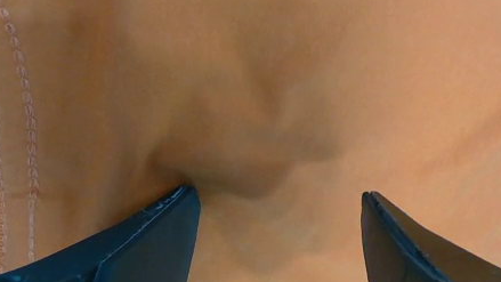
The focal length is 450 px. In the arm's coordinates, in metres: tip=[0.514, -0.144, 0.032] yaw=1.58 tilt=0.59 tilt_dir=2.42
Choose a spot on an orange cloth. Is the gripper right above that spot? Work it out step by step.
Orange cloth: at (285, 40)
Going straight down, the gripper lands at: (264, 182)
Error right in the picture ≈ 0.008 m
Error up in the picture ≈ 0.050 m
Picture right, in the arm's axes = (cos(yaw), sin(yaw)) = (cos(1.58), sin(1.58)) = (-0.009, 1.000)
Picture up, in the arm's axes = (-sin(yaw), cos(yaw)) = (-1.000, -0.009)
Move = error right × picture right + error up × picture up = 0.008 × (-0.009, 1.000) + 0.050 × (-1.000, -0.009) = (-0.050, 0.008) m
Target = tip + move = (0.514, -0.144) + (-0.050, 0.008) = (0.464, -0.136) m
Distance to move = √((-0.050)² + 0.008²) = 0.051 m
Lined up (within 0.02 m)? 0.051 ≥ 0.02, so no
